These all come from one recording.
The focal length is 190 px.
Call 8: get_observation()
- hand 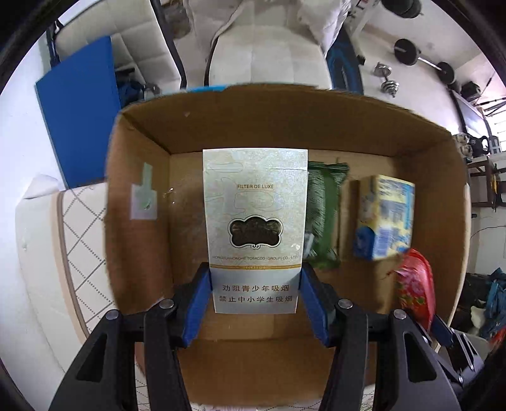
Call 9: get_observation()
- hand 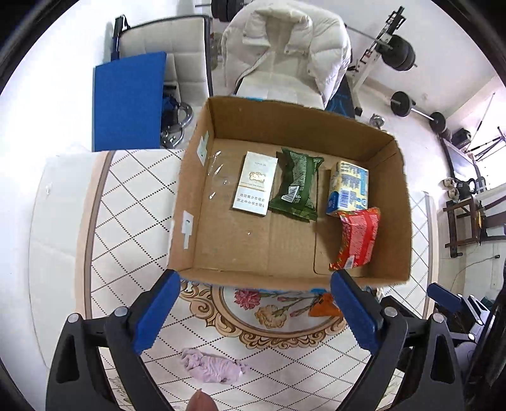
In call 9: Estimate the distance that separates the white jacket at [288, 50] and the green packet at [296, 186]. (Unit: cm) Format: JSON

{"estimate_cm": 79.6}

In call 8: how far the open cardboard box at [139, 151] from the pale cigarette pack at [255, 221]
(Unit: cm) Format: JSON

{"estimate_cm": 12.0}

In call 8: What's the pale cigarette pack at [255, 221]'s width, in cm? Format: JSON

{"estimate_cm": 5.1}

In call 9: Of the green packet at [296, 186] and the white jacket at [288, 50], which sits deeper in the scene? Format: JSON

{"estimate": "white jacket"}

